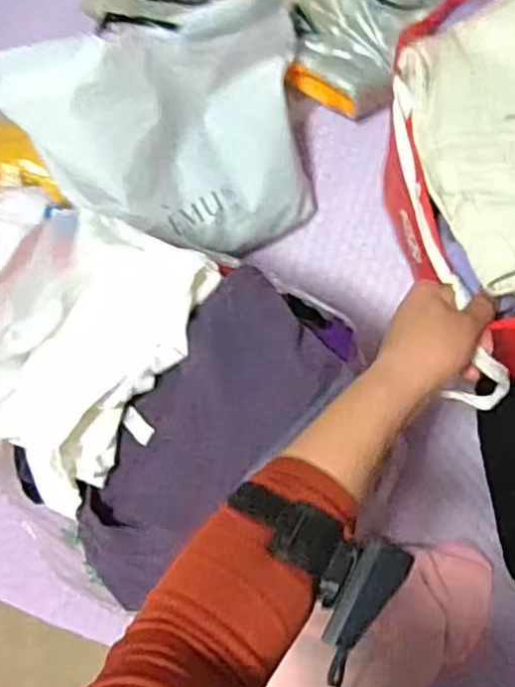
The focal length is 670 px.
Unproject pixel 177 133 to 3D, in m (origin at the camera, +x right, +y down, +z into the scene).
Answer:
(-0.086, -0.227, 0.761)

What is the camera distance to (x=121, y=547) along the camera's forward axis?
1.757 ft

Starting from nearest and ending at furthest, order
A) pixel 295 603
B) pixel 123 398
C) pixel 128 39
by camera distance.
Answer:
pixel 295 603
pixel 123 398
pixel 128 39

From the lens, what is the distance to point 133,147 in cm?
72.8

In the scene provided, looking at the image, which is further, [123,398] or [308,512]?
[123,398]

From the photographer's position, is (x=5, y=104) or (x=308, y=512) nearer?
(x=308, y=512)

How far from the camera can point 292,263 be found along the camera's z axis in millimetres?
851

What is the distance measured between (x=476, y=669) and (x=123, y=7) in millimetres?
922

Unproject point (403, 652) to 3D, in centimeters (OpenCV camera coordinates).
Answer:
(16.4, 34.8, 71.4)

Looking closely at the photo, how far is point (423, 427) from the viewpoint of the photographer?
0.783m

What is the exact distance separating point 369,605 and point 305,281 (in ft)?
1.719

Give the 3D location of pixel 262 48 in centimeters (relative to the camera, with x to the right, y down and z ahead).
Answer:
(0.8, -31.7, 75.6)

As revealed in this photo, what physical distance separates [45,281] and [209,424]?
21.4 centimetres

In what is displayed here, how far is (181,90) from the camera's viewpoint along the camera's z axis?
29.43 inches

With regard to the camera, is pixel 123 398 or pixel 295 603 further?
pixel 123 398

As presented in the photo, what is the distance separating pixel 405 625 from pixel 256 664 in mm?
419

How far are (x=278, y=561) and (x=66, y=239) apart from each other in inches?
14.89

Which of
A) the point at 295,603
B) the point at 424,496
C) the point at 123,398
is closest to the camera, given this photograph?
the point at 295,603

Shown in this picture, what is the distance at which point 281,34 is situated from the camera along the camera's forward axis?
755mm

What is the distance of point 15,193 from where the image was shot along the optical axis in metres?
0.775

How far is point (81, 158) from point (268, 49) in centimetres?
23.5

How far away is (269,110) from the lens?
76.9 centimetres

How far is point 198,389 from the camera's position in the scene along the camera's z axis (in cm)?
53.2
